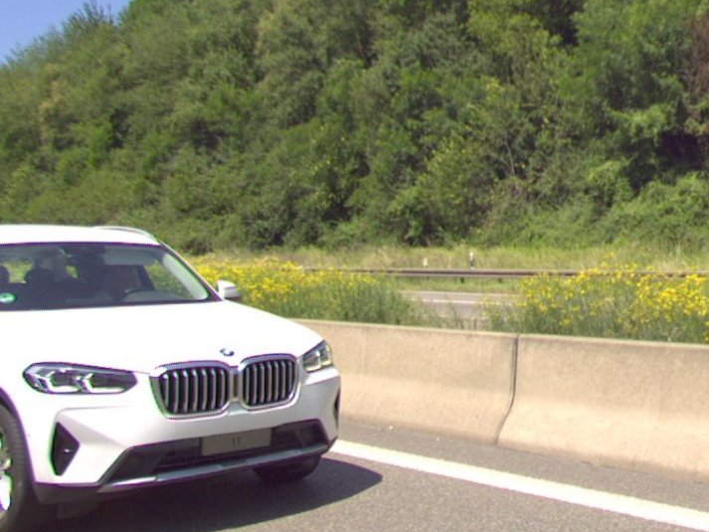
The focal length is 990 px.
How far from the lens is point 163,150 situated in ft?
273

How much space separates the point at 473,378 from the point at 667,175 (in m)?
34.8

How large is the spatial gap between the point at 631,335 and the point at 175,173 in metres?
68.9

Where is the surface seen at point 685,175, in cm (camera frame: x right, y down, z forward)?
(1377, -368, 3988)

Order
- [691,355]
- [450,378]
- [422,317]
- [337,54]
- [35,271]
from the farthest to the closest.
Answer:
[337,54]
[422,317]
[35,271]
[450,378]
[691,355]

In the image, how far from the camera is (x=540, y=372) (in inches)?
284

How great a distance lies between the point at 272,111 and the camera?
65581 mm

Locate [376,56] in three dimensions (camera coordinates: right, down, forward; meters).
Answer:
(1.54, -14.05, 69.29)

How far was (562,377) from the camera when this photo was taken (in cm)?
701

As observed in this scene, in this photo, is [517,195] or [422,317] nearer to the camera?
[422,317]

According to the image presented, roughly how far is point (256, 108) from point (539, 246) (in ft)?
105

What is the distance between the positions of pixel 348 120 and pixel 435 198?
558 inches

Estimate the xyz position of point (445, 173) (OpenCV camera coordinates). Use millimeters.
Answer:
(4268, -4211, 46738)

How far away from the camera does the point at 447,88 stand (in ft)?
167

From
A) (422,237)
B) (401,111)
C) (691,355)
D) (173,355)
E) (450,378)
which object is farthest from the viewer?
(401,111)

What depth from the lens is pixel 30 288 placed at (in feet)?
29.0

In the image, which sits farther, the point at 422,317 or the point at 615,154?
the point at 615,154

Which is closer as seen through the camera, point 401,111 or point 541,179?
point 541,179

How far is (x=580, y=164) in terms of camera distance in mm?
44184

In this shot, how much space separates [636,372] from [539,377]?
2.90ft

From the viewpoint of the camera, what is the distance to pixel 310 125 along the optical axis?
207ft

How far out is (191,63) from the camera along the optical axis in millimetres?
79836

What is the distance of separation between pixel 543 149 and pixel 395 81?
10.5m
